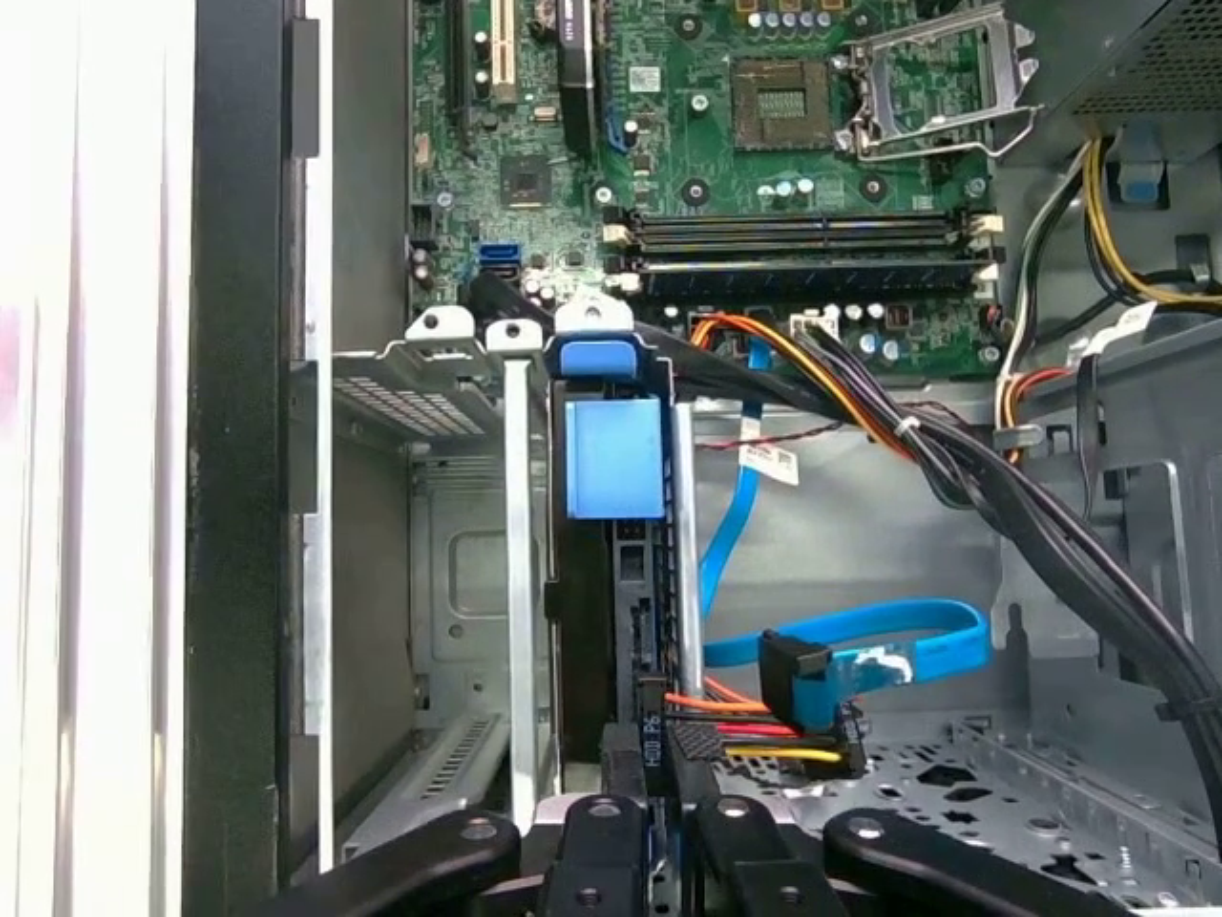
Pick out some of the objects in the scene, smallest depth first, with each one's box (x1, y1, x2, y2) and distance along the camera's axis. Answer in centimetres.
- blue plastic latch: [559, 340, 638, 378]; 16.3 cm
- blue plastic latch: [565, 397, 664, 520]; 16.6 cm
- black cable bundle: [794, 329, 1222, 846]; 20.8 cm
- black cable bundle: [468, 273, 846, 420]; 25.0 cm
- black cable bundle: [1083, 220, 1142, 306]; 29.0 cm
- black cable bundle: [1014, 174, 1083, 367]; 31.2 cm
- metal CPU socket bracket: [836, 4, 1039, 162]; 31.7 cm
- green motherboard: [411, 0, 997, 378]; 31.9 cm
- blue plastic latch: [1117, 160, 1165, 206]; 32.7 cm

